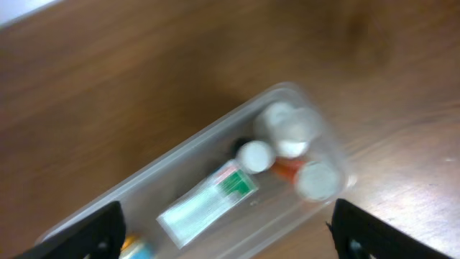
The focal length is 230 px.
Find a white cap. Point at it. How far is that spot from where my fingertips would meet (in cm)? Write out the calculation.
Where the fingertips would meet: pixel (228, 212), depth ~ 9.5 cm
White cap: pixel (256, 154), depth ~ 22.4 cm
Ahead = object depth - fingertip depth = 22.4 - 9.5 = 12.9 cm
Right of the fingertips ~ 2.5 cm
Down from the fingertips ~ -1.1 cm
Distance = sqrt(ahead**2 + right**2 + down**2) = sqrt(12.9**2 + 2.5**2 + (-1.1)**2) = 13.2 cm
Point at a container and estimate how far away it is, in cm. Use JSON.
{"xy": [272, 212], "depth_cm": 33.5}
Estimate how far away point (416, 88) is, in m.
0.347
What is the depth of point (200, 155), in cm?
34.0
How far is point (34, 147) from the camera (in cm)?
34.3
